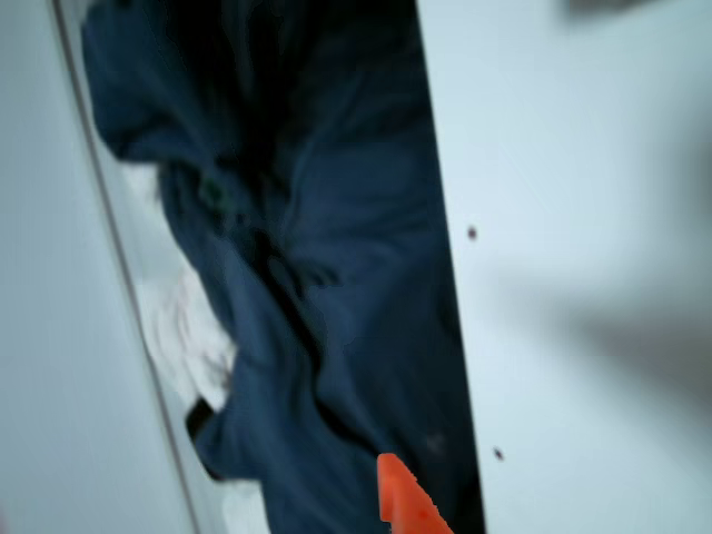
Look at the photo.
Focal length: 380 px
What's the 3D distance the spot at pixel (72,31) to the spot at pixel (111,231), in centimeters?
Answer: roughly 38.9 centimeters
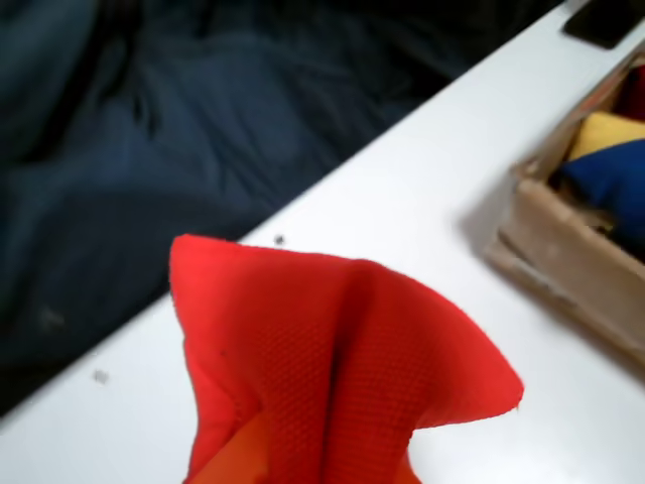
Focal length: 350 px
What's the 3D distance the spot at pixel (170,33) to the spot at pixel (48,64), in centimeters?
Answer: roughly 11.7 centimeters
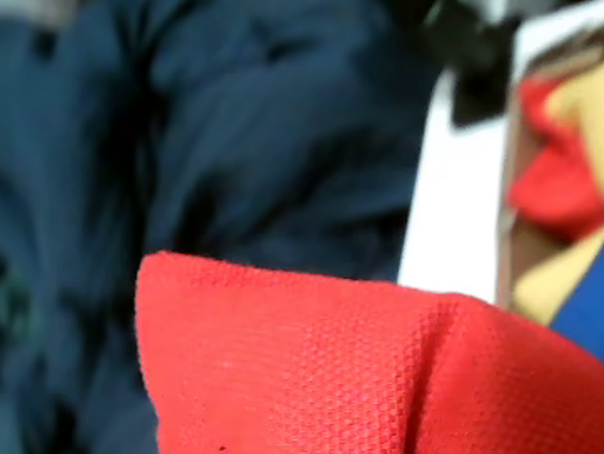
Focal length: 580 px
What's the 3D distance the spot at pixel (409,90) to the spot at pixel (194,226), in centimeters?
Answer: roughly 18.9 centimeters
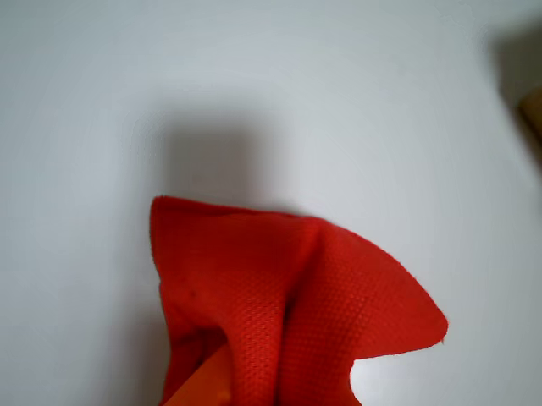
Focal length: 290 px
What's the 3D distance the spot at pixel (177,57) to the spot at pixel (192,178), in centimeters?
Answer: roughly 7.1 centimeters
